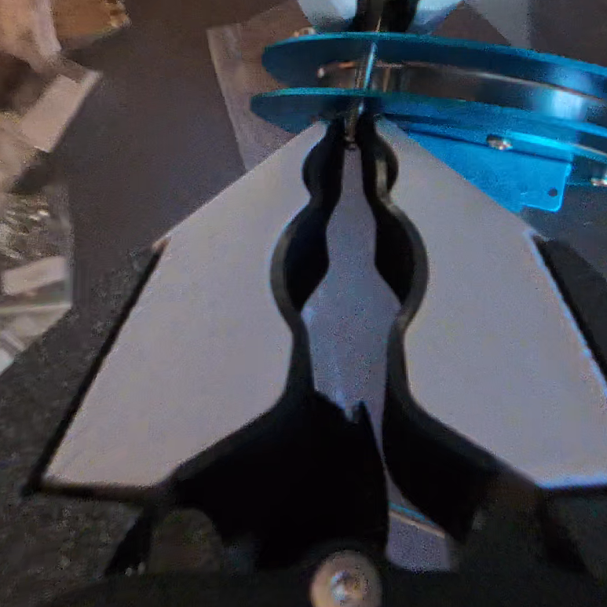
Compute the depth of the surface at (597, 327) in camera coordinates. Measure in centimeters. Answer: About 8.0 cm.
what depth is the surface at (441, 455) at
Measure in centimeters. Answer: About 7.3 cm.
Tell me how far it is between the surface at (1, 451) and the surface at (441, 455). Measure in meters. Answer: About 0.047 m.
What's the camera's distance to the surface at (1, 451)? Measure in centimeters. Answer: About 7.3 cm.
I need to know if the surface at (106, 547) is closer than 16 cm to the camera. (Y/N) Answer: Y.
